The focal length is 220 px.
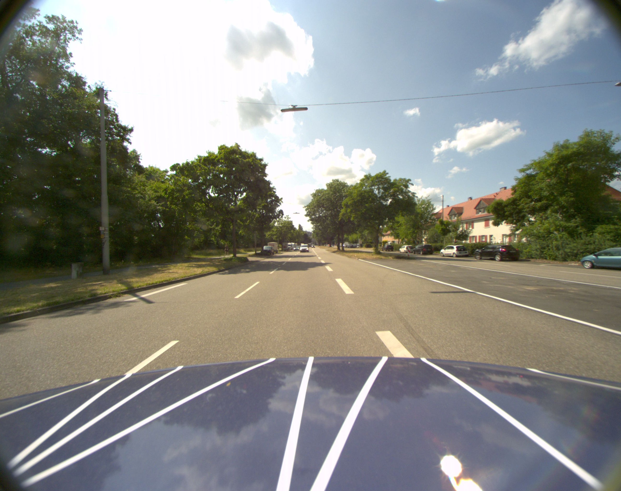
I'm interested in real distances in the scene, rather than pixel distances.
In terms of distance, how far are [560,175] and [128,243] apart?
127 ft

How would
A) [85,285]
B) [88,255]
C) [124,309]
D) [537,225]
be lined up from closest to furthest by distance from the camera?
[124,309]
[85,285]
[88,255]
[537,225]

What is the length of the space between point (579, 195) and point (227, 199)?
2777 centimetres

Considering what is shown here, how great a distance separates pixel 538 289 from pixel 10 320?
14781 millimetres

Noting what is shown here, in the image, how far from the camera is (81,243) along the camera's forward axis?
15.2 m

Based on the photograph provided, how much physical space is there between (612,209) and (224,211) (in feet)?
107

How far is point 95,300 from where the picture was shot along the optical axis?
6.97 m

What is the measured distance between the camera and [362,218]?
24676 mm

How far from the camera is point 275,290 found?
8237mm

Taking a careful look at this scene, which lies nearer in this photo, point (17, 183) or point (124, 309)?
point (124, 309)

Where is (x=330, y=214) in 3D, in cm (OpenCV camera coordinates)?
(377, -662, 4274)

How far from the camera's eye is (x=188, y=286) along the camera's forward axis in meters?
10.0

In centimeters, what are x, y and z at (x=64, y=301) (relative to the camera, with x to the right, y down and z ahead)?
(-739, 161, 652)

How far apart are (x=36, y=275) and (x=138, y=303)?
34.1 ft

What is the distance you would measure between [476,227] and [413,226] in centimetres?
1123

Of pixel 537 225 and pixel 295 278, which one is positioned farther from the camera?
pixel 537 225

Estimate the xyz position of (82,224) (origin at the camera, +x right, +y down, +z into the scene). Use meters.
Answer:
(-14.95, -1.55, 14.23)

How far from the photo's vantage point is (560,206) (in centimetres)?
1943

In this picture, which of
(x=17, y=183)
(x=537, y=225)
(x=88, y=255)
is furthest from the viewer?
(x=537, y=225)

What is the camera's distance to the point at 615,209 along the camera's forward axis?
1591cm

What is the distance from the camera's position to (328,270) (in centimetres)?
1361

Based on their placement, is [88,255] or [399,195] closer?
[88,255]

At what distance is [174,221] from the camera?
862 inches
